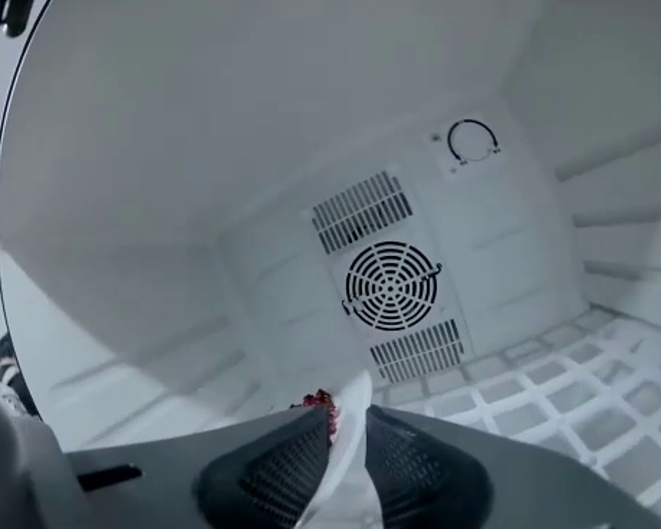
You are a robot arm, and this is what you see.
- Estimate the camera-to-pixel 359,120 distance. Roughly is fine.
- 168mm
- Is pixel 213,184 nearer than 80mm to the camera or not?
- nope
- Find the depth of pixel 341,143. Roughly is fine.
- 187mm
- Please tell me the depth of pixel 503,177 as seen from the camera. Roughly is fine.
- 155mm
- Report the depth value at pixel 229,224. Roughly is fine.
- 233mm
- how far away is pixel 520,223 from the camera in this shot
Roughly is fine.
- 152mm
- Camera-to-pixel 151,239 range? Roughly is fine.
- 174mm
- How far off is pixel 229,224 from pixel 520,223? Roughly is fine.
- 287mm
